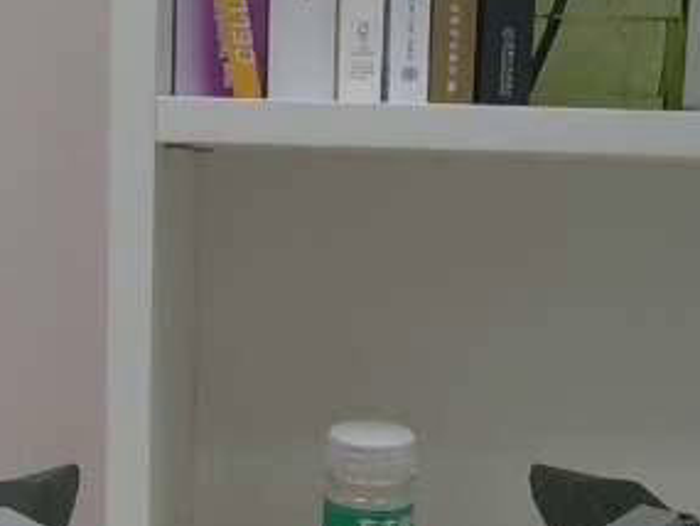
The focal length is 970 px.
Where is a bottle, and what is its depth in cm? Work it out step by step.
Position in the image: (369, 475)
Opposite edges: (326, 492), (414, 495)
Size in pixels = sqrt((414 - 326)**2 + (495 - 492)**2) = 88 px
True size ~ 3.9 cm
Distance from the camera = focal length * true size / size in pixels = 970 * 3.9 / 88 = 43.0 cm
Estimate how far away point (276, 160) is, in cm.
61.8
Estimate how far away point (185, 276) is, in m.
0.548
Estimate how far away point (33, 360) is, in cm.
64.5
